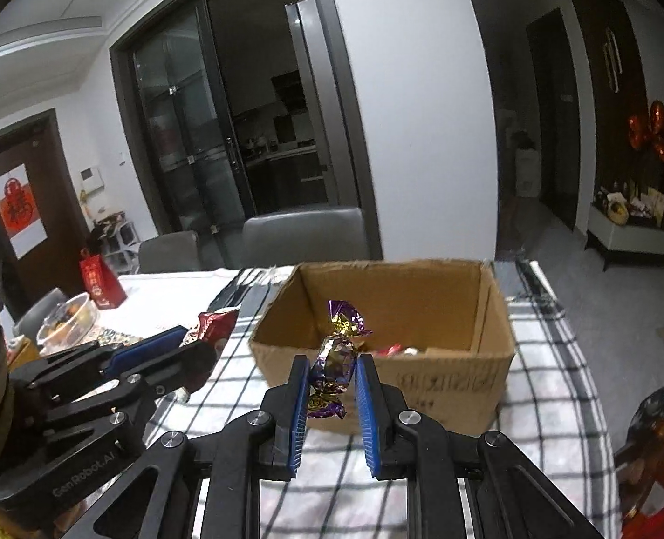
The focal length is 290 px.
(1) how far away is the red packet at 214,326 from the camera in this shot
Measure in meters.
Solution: It's roughly 0.149 m from the lens.
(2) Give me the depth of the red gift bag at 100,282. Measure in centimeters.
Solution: I'd estimate 69.9 cm.
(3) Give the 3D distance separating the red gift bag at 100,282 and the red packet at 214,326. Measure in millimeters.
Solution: About 872 mm, straight-line.
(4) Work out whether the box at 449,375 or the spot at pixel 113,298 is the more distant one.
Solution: Looks like the spot at pixel 113,298.
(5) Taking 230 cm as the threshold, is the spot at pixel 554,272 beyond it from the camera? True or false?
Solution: False
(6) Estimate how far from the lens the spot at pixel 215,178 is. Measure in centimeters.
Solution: About 163.1 cm from the camera.
